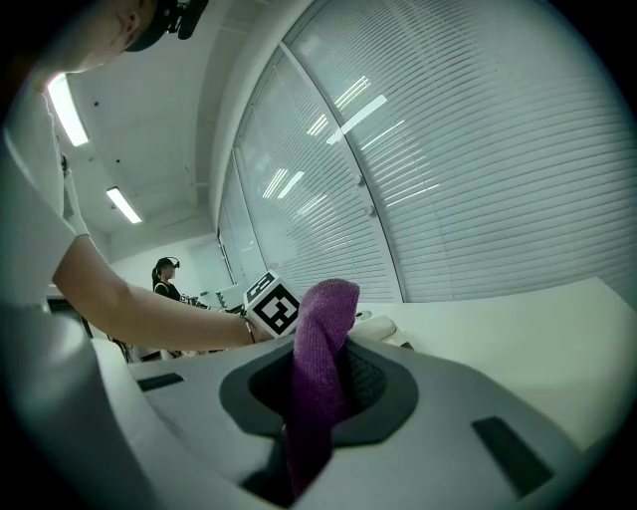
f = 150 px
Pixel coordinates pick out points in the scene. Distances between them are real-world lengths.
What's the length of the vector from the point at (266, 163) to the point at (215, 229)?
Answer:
around 366.0 cm
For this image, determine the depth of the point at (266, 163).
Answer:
around 90.3 cm
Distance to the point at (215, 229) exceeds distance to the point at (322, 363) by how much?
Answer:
around 352.6 cm
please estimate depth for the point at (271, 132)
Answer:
around 77.8 cm
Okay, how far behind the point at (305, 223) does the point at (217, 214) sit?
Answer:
around 198.3 cm
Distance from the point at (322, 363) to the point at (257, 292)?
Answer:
around 16.4 cm
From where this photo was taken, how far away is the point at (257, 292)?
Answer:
around 20.3 cm
